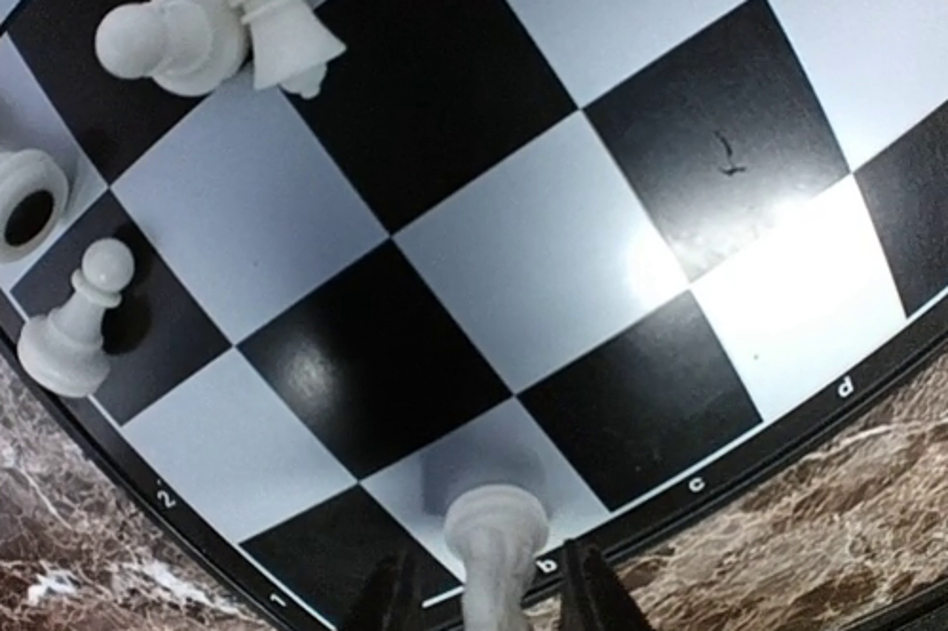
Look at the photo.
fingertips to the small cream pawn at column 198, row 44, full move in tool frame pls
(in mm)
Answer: Left 37 mm, up 78 mm, forward 14 mm
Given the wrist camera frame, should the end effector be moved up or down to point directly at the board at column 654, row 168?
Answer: Up
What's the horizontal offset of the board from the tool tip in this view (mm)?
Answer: Right 22 mm
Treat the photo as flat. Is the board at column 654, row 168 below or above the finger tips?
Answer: Above
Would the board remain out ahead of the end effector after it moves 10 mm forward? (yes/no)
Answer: Yes
